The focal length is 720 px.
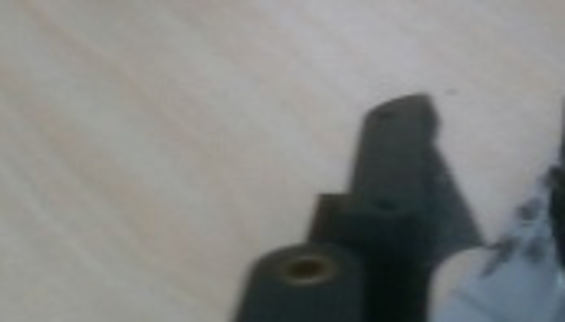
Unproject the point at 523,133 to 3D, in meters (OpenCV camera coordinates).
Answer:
(0.054, -0.006, 0.152)

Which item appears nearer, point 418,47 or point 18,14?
point 418,47

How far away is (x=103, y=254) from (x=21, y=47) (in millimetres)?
58

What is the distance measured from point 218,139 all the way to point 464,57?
0.195 feet

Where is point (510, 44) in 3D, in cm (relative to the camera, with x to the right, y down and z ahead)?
(5.3, -2.7, 15.9)

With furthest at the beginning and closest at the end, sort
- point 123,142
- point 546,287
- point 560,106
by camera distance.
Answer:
point 123,142 > point 560,106 > point 546,287

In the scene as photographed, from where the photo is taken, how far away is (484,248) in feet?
0.469

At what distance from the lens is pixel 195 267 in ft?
0.524

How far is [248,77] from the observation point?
0.171 metres

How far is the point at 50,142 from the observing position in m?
0.177

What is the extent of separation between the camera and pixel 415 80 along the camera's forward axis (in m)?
0.162

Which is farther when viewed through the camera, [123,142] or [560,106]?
[123,142]

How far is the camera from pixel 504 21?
0.161m

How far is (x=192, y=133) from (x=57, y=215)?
33 mm

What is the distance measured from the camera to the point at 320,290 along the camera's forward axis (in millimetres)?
69

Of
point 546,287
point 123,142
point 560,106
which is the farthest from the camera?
point 123,142

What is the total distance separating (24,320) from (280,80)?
0.240 ft

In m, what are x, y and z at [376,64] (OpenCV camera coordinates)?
(0.022, -0.023, 0.165)

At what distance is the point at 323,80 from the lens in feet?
0.547

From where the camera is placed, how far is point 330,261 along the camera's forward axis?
7.3 cm

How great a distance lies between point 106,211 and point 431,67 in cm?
7.9

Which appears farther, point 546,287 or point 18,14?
point 18,14
